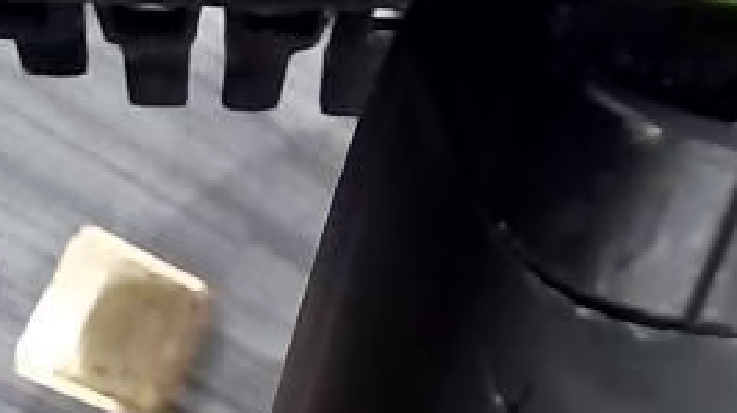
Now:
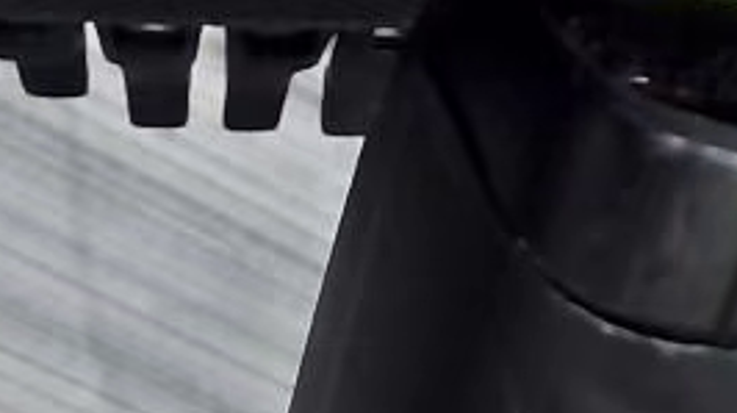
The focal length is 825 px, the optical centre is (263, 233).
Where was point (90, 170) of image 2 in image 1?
out of view
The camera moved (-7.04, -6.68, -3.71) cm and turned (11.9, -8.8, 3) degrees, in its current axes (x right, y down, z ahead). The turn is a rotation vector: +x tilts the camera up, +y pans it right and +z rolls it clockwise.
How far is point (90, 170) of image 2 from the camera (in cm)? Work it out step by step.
Match in image 1: out of view, so can't triangulate
Depth ≈ 62.3 cm
